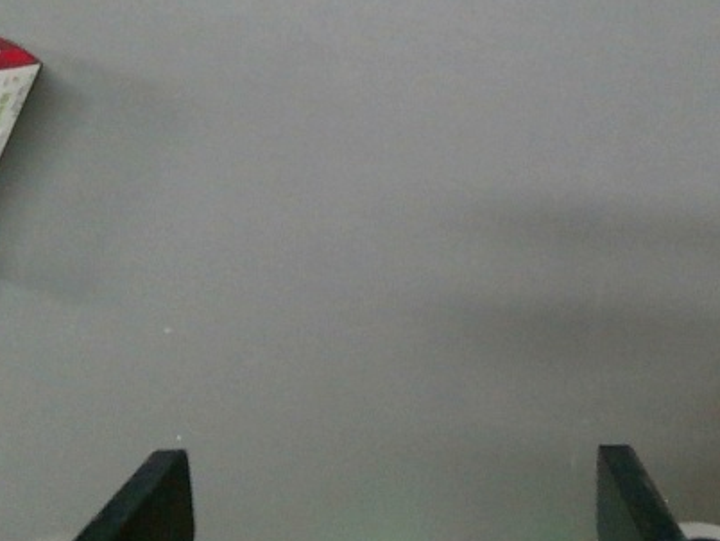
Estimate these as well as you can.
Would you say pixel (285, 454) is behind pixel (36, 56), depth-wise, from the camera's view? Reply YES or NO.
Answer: YES
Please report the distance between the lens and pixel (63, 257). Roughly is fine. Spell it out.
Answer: sixty-five centimetres
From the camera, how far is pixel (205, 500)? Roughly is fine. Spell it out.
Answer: seventy-two centimetres
